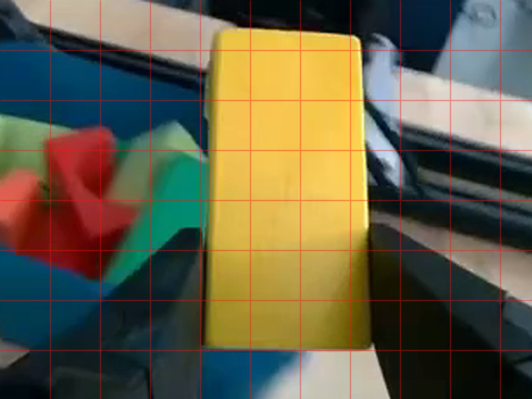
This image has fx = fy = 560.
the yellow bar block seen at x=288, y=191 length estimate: 58 mm
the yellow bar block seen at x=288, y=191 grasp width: 29 mm
